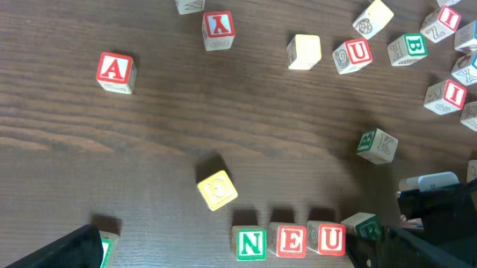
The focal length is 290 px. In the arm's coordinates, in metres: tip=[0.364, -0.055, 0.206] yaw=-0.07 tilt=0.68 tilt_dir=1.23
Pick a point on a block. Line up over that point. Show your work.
Block: at (216, 188)
Going straight down, the gripper lands at: (193, 211)
Gap right in the picture ≈ 0.020 m
Gap up in the picture ≈ 0.023 m
Picture right, in the arm's axes = (cos(yaw), sin(yaw)) = (cos(-0.07), sin(-0.07)) = (0.998, -0.070)
Picture up, in the arm's axes = (-sin(yaw), cos(yaw)) = (0.070, 0.998)
Move = gap right · picture right + gap up · picture up = 0.020 · (0.998, -0.070) + 0.023 · (0.070, 0.998) = (0.022, 0.022) m
Target = tip + move = (0.364, -0.055) + (0.022, 0.022) = (0.386, -0.033) m
Length of the move = √(0.022² + 0.022²) = 0.031 m
Lined up already (within 0.02 m)? 0.031 ≥ 0.02, so no
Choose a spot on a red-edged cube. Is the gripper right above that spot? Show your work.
Red-edged cube: at (286, 245)
Going straight down, the gripper lands at: (193, 211)
Gap right in the picture ≈ 0.091 m
Gap up in the picture ≈ -0.032 m
Picture right, in the arm's axes = (cos(yaw), sin(yaw)) = (cos(-0.07), sin(-0.07)) = (0.998, -0.070)
Picture up, in the arm's axes = (-sin(yaw), cos(yaw)) = (0.070, 0.998)
Move = gap right · picture right + gap up · picture up = 0.091 · (0.998, -0.070) + (-0.032) · (0.070, 0.998) = (0.089, -0.038) m
Target = tip + move = (0.364, -0.055) + (0.089, -0.038) = (0.453, -0.093) m
Length of the move = √(0.089² + (-0.038)²) = 0.097 m
Lined up (within 0.02 m)? 0.097 ≥ 0.02, so no
